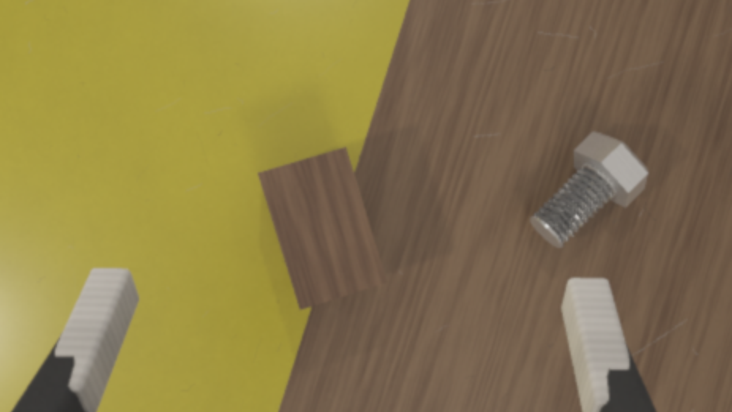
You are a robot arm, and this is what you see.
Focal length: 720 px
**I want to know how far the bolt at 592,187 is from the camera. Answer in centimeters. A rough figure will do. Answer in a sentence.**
In this image, the depth of the bolt at 592,187 is roughly 32 cm.

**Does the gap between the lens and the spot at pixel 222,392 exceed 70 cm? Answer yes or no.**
no

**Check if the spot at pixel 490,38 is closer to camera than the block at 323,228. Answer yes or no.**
no

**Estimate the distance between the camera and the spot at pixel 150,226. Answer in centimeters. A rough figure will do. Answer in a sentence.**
From where the picture was taken, the spot at pixel 150,226 is about 32 cm away.

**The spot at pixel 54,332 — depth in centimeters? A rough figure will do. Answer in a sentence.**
The camera sees the spot at pixel 54,332 at a depth of 32 cm.

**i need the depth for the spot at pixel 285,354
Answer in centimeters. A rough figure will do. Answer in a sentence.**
The camera's distance to the spot at pixel 285,354 comes out to 33 cm.

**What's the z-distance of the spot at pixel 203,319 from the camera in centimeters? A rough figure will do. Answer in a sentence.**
From the viewpoint of this photo, the spot at pixel 203,319 is 32 cm away.

